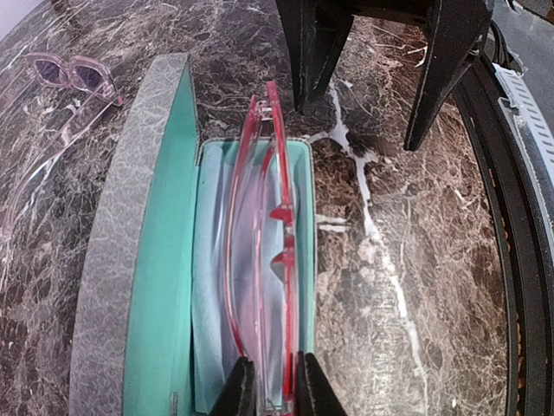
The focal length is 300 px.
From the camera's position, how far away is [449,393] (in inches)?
4.75

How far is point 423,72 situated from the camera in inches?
4.07

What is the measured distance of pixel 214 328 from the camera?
0.122m

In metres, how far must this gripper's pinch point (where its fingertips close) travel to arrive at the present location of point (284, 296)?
0.042

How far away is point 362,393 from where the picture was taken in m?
0.125

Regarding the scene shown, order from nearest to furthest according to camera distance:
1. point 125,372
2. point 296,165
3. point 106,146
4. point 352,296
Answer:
point 125,372 < point 352,296 < point 296,165 < point 106,146

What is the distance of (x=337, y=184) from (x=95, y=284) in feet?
0.478

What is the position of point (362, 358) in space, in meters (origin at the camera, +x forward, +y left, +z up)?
(0.134, -0.047, -0.076)

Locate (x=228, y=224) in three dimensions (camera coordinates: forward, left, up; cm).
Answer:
(14.5, 2.0, -0.7)

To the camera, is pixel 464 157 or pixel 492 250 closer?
pixel 492 250

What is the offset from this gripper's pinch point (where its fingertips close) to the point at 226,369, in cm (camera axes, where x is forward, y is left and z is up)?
(2.2, 2.1, -1.5)

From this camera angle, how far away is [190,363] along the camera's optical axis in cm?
12.0

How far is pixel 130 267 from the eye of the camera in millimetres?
72

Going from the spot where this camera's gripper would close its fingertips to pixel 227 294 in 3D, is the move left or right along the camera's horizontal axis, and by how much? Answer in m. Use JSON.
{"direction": "left", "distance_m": 0.022}

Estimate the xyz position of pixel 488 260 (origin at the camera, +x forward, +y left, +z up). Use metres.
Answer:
(0.154, -0.141, -0.033)

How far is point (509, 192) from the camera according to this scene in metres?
0.176

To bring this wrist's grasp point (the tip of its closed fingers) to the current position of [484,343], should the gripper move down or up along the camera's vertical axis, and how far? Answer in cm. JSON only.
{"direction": "down", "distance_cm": 2.5}

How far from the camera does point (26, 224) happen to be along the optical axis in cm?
16.8

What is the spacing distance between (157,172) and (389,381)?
145 millimetres

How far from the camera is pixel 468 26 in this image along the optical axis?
0.081m

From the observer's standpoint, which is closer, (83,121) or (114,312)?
(114,312)

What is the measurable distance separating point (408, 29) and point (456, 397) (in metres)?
0.348

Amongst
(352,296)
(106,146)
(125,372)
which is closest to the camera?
(125,372)

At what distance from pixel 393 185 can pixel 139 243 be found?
0.155 metres

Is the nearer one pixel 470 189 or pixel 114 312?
pixel 114 312

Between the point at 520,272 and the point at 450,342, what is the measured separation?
7.8 centimetres
